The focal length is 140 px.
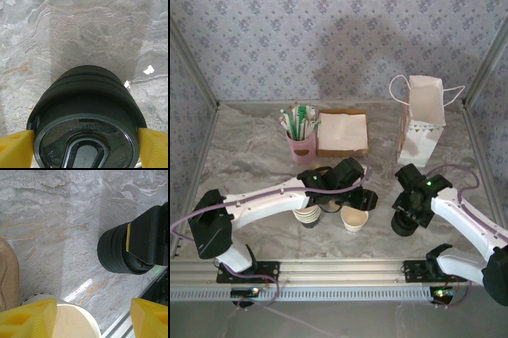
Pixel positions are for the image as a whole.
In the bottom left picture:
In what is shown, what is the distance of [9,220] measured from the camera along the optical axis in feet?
0.667

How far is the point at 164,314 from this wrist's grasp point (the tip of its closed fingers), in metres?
0.043

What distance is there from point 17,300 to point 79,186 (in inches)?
8.42

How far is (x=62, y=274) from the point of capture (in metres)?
0.232

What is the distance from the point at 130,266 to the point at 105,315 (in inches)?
4.65

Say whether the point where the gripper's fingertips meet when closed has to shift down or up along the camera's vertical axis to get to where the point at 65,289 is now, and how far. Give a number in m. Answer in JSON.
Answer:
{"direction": "down", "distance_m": 0.025}

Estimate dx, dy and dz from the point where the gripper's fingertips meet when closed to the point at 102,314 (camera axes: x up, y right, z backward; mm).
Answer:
(-80, 29, -168)

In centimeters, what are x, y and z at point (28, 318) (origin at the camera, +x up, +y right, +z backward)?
(-3.3, -2.8, -7.1)

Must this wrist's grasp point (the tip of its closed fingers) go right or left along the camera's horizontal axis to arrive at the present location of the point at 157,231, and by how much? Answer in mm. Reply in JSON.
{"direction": "right", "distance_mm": 68}

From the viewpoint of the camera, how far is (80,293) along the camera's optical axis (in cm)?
24.4

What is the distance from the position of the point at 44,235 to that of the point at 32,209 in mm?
45

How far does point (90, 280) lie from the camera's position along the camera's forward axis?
25.3cm

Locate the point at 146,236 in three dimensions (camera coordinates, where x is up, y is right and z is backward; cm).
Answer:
(1.9, 6.6, -14.1)

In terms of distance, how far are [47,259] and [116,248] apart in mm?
110

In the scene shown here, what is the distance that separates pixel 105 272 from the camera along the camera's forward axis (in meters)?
0.267

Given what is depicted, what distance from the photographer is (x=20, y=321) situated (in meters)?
0.073

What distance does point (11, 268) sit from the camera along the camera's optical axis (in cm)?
12.6

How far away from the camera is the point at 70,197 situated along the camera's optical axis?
0.801 ft

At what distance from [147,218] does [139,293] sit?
21.2cm

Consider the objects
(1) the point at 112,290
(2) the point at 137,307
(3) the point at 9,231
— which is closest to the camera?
(2) the point at 137,307

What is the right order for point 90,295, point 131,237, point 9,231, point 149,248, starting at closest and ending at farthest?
point 149,248 → point 131,237 → point 9,231 → point 90,295

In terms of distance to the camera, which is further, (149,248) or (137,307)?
(149,248)

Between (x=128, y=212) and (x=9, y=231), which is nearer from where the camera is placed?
(x=9, y=231)

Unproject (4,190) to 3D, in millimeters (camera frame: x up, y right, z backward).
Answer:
(91, -115, -202)

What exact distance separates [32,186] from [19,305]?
18.1 centimetres

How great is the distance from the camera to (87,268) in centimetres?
25.2
